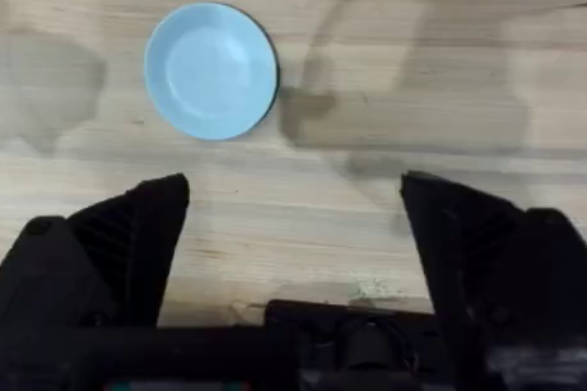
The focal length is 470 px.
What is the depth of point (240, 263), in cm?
44.6
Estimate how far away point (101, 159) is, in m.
0.437
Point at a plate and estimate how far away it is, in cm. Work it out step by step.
Pixel: (212, 65)
Edges: (210, 3), (210, 139)
Apparent size = 139 - 3 = 136 px
Real size ≈ 11.3 cm
Distance = focal length · real size / apparent size = 470 · 11.3 / 136 = 39.1 cm
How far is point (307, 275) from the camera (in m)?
0.439
